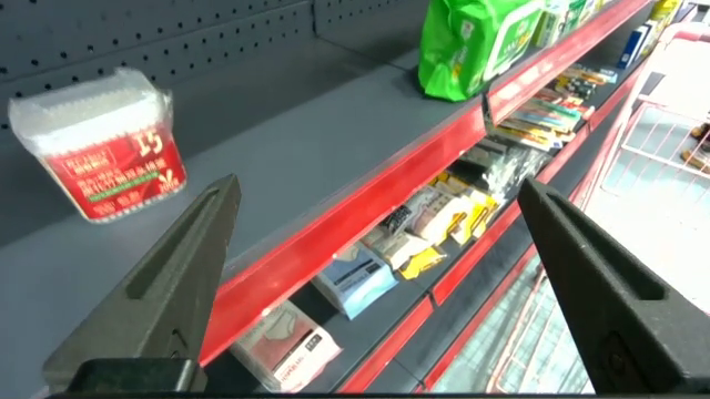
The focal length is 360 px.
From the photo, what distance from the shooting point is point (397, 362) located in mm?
1010

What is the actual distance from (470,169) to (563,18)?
0.442 meters

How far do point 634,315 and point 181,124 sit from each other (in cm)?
42.5

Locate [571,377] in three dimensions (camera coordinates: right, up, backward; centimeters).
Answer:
(63.6, -50.7, -107.0)

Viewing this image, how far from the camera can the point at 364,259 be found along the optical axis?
2.352 feet

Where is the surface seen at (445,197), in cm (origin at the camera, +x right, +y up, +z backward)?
(19.7, 1.7, -79.9)

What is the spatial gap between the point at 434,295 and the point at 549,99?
88.6 cm

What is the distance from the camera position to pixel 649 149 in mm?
1921

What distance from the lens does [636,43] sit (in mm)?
1409

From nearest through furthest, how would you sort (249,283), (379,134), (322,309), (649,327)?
(649,327)
(249,283)
(379,134)
(322,309)

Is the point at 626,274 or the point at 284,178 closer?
the point at 626,274

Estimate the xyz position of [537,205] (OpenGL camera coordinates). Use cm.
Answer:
(5.9, 0.0, -11.9)

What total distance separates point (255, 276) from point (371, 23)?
53.1 centimetres

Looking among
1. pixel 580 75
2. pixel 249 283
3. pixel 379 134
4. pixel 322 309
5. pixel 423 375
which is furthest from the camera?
pixel 580 75

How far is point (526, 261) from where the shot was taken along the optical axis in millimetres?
1267

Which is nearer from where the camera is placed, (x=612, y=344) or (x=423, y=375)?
(x=612, y=344)

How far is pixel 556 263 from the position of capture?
10.8 cm

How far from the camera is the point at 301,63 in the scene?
1.684 feet

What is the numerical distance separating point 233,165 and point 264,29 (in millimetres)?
290

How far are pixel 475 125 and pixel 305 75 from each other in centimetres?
22.7

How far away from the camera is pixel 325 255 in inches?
12.01

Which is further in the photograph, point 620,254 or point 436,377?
point 436,377

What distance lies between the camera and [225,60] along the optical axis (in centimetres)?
50.6
